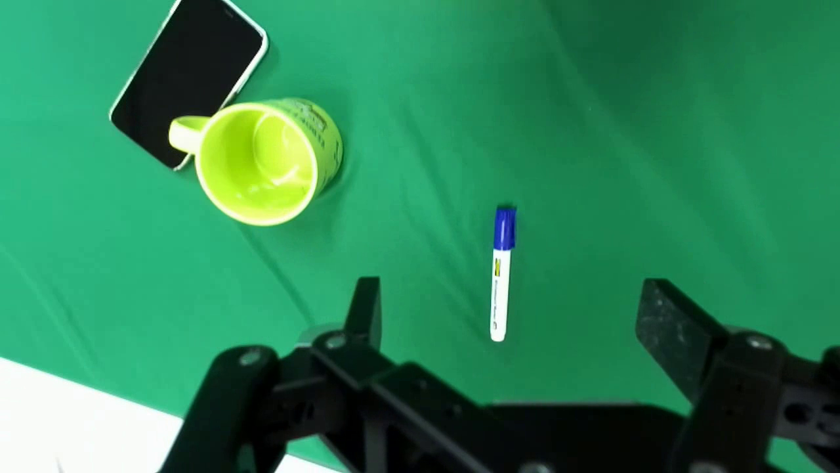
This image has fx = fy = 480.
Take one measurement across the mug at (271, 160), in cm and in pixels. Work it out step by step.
Actual size ≈ 11.3 cm
Edge pixels: (198, 179), (341, 143)
Size in the image = √((341 − 198)² + (179 − 143)²) = 147 px
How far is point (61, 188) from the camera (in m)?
0.44
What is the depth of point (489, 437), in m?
0.08
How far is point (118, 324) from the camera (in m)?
0.49
